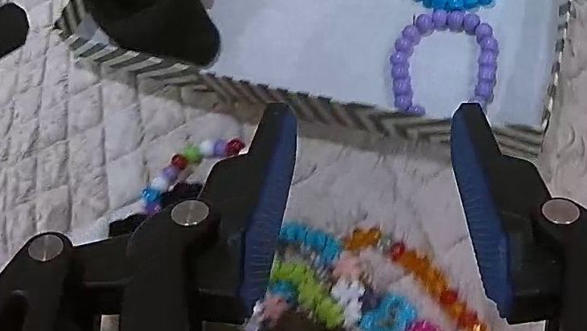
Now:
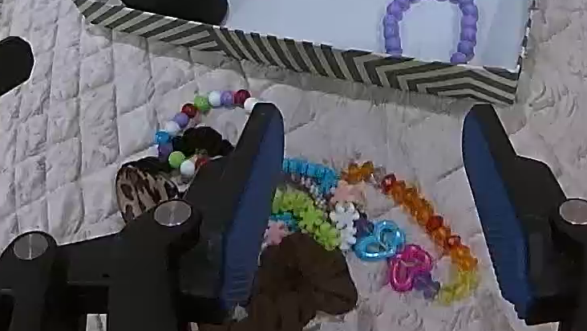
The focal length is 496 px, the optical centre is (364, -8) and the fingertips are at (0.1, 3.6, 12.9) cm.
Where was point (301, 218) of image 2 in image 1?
[301, 291]
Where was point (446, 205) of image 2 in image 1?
[461, 277]
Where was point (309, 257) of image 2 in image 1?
out of view
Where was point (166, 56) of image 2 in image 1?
[156, 96]
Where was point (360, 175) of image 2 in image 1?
[366, 242]
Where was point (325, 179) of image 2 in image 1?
[326, 249]
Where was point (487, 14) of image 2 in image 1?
[508, 50]
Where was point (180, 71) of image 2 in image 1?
[171, 114]
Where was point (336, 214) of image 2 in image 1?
[338, 289]
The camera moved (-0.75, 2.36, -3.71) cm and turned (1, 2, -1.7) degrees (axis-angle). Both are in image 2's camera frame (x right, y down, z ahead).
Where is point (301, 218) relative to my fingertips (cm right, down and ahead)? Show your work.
Same point in image 1: (301, 291)
Lens distortion: too large to triangulate
Depth by eye ~ 21.9 cm
Right of the camera ~ -3.0 cm
Down from the camera ~ 10.8 cm
Offset = (right, down, depth) - fingertips = (-3.0, 10.8, 21.9) - (0.1, 3.6, 12.9) = (-3.1, 7.2, 9.0) cm
Is that point where the fingertips would close? no
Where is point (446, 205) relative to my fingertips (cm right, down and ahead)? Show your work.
Same point in image 1: (461, 277)
Lens distortion: too large to triangulate
Depth by eye ~ 22.4 cm
Right of the camera ~ 4.0 cm
Down from the camera ~ 10.4 cm
Offset = (right, down, depth) - fingertips = (4.0, 10.4, 22.4) - (0.1, 3.6, 12.9) = (3.9, 6.8, 9.5) cm
Is that point where the fingertips would close? no
